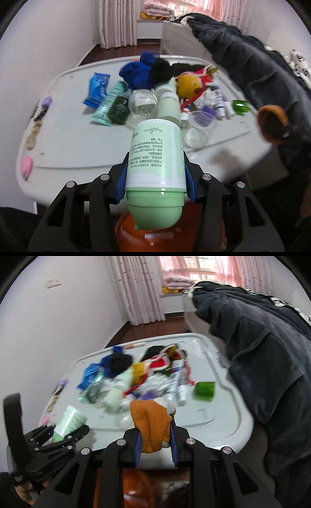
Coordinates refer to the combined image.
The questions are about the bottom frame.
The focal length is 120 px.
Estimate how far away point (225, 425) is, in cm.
18.7
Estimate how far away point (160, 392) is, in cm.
25.0
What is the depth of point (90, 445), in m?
0.210
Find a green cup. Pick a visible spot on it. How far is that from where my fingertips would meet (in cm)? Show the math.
Where the fingertips would meet: at (157, 422), depth: about 12.9 cm
Green cup: at (204, 390), depth: about 22.6 cm
Forward = object depth - fingertip depth = 22.6 - 12.9 = 9.7 cm
Right of the fingertips: about 9.4 cm
Down from the fingertips: about -3.5 cm
Straight-line distance = sqrt(forward^2 + right^2 + down^2) = sqrt(9.7^2 + 9.4^2 + (-3.5)^2) = 14.0 cm
